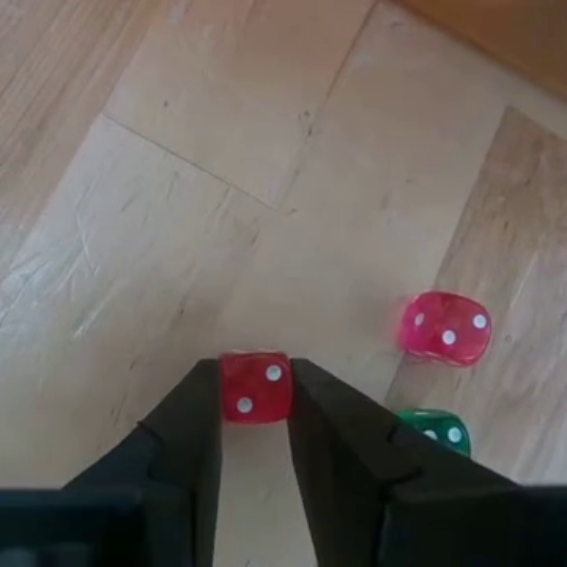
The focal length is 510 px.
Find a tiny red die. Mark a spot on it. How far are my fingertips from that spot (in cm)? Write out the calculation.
Where the fingertips would meet: pixel (258, 377), depth ~ 11.0 cm
Tiny red die: pixel (255, 370), depth ~ 10.1 cm
Ahead = object depth - fingertip depth = 10.1 - 11.0 = -0.9 cm
Right of the fingertips ~ -0.1 cm
Down from the fingertips ~ -0.3 cm
Total distance = sqrt(ahead**2 + right**2 + down**2) = sqrt((-0.9)**2 + (-0.1)**2 + (-0.3)**2) = 1.0 cm
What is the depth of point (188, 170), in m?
0.11
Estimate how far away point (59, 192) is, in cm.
10.8
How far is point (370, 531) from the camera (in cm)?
6.3
